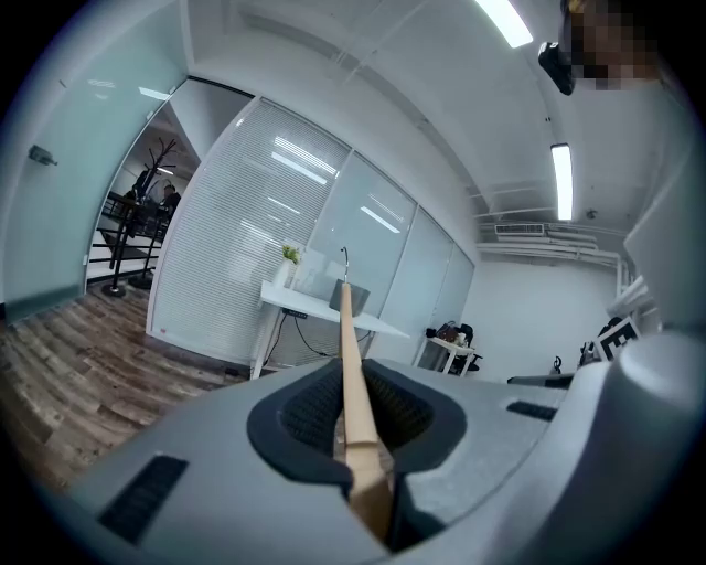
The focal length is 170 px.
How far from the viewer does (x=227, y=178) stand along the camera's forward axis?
103.8 cm

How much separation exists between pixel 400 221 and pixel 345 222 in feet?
2.530

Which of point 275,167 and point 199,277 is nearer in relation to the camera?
point 199,277

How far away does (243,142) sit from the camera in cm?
103.7

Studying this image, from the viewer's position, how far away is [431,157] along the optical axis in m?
2.187

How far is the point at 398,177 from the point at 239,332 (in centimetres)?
240.5

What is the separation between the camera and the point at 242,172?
3.570ft

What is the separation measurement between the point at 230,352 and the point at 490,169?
13.574ft

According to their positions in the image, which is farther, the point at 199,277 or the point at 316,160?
the point at 316,160

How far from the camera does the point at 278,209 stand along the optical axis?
128.4 centimetres

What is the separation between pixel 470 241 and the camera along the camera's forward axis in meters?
3.019

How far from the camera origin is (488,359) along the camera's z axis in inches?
101.67

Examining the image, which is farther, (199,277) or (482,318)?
(482,318)

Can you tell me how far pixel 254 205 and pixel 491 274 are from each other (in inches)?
170.32

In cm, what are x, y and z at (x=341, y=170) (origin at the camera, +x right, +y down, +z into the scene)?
(-12.5, -108.7, 150.8)

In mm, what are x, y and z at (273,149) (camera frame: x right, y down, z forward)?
(-714, -1142, 1175)

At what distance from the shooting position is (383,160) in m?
1.738
